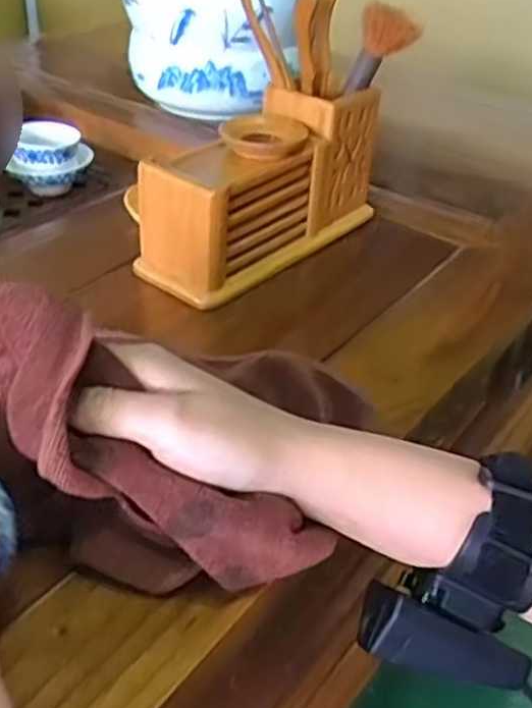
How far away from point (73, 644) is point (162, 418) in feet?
0.31

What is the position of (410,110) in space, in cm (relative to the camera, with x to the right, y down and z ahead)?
(17.7, -30.0, 91.4)

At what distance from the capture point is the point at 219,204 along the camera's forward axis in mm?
448

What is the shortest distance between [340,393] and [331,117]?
0.23 metres

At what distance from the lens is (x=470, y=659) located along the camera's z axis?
0.33 meters

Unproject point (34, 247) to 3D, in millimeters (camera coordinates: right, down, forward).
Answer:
(-197, -91, 615)

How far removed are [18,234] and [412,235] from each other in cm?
33.9

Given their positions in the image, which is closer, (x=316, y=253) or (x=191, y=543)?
(x=191, y=543)

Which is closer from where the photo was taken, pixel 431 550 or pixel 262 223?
pixel 431 550

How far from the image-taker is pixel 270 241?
1.721ft

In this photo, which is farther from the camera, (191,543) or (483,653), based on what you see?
(483,653)

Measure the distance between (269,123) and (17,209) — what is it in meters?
0.28

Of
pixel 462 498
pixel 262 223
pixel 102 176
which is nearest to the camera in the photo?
pixel 462 498

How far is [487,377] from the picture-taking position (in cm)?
57.0

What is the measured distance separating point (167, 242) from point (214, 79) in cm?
32.7

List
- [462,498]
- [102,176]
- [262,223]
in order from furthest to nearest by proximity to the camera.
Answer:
[102,176] → [262,223] → [462,498]

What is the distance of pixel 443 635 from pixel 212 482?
123mm

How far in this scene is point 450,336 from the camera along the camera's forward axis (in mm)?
479

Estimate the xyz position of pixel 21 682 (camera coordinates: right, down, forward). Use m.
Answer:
(-0.090, 0.122, 0.272)

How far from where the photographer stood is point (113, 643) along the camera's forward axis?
0.29m

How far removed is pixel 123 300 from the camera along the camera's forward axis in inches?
20.32

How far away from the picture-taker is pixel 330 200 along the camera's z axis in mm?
559

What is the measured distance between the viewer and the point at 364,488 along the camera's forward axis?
305mm
